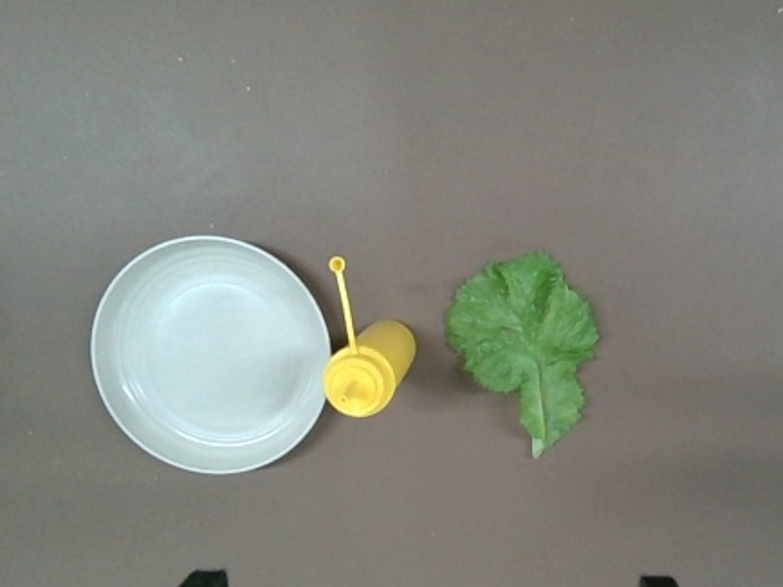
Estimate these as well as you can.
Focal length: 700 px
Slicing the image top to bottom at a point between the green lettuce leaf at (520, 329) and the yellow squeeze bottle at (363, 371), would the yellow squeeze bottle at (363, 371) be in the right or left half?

left

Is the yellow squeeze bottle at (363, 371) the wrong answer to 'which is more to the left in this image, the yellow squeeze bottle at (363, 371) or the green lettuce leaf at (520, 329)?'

no

